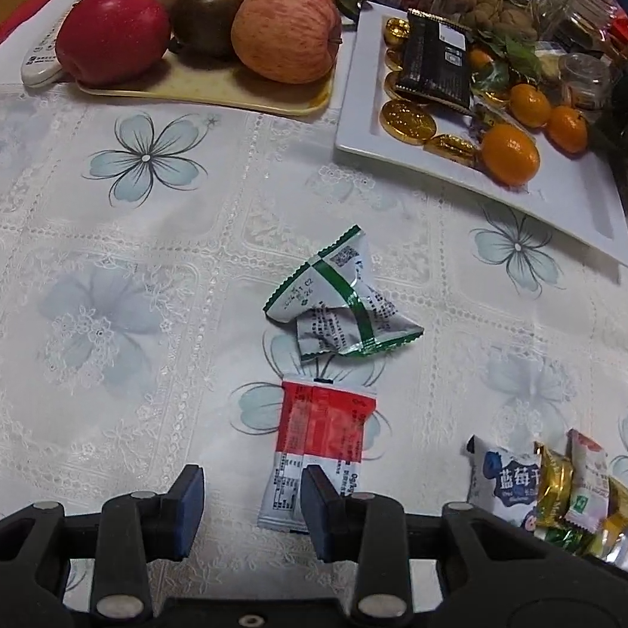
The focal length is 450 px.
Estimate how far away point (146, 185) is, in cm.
25.4
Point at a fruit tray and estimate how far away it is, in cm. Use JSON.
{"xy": [200, 80], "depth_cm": 27.8}
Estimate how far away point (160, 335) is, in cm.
23.0
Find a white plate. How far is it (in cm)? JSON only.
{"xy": [572, 194], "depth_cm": 27.5}
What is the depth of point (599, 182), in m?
0.268
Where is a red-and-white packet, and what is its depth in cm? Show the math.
Location: (323, 417)
Edge pixels: (276, 450), (360, 465)
Size in the image = √((360 − 276)² + (465 − 450)²) = 85 px
Real size ≈ 4.1 cm
Depth = focal length × real size ÷ size in the image = 450 × 4.1 ÷ 85 = 21.7 cm
